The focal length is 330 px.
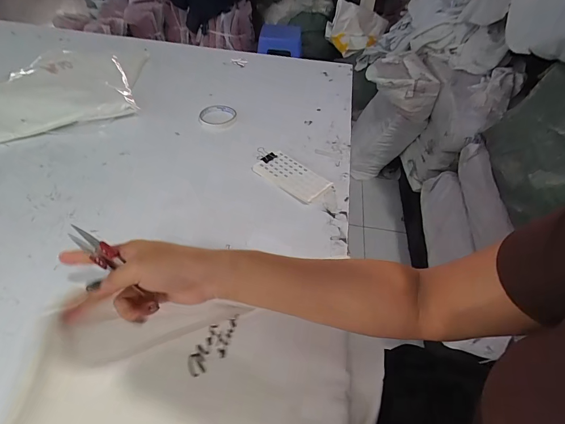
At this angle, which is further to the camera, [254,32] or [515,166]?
[254,32]

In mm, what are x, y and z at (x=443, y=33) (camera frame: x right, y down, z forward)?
(787, -875, 1600)

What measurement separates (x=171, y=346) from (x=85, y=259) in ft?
0.42

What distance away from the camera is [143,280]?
11.79 inches

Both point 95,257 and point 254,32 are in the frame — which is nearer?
point 95,257

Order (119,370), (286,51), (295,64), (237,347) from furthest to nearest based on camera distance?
(286,51) → (295,64) → (237,347) → (119,370)

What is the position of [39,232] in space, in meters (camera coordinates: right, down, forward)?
(-0.376, 0.032, 0.506)

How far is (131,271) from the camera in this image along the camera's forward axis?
0.30 meters

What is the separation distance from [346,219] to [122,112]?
1.727 feet

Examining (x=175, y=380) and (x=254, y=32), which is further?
(x=254, y=32)

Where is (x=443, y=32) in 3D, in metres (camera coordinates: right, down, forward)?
(0.788, -0.879, 1.602)

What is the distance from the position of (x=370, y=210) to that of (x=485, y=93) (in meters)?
0.69

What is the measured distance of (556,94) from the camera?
972 millimetres

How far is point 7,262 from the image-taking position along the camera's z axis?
46.8cm

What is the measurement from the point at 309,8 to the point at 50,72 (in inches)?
75.25

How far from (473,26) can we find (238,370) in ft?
5.81

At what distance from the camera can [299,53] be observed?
2.15m

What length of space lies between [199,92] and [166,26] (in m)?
1.25

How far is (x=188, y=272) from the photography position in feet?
1.00

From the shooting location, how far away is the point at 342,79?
92.7 cm

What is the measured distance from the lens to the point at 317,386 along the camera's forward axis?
1.217ft

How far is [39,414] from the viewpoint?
0.28 meters

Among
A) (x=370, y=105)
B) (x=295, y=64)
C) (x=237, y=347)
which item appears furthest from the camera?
(x=370, y=105)
